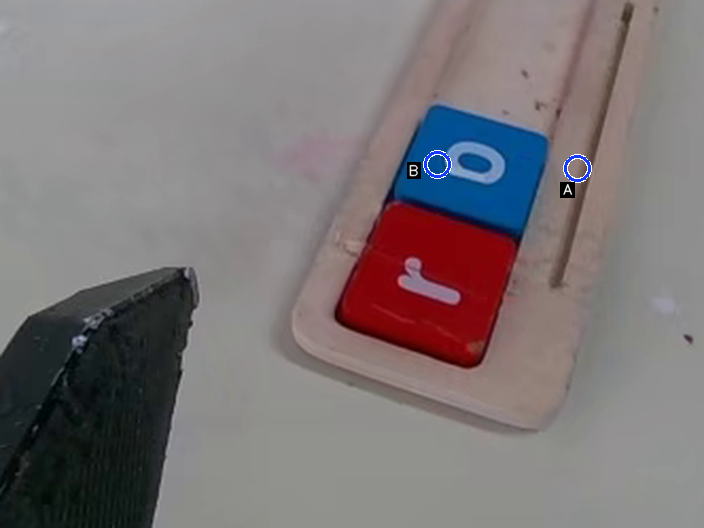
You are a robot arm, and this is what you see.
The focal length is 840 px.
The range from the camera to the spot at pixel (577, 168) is 199 mm.
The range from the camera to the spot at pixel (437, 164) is 194 mm.
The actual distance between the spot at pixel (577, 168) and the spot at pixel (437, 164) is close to 35 mm.
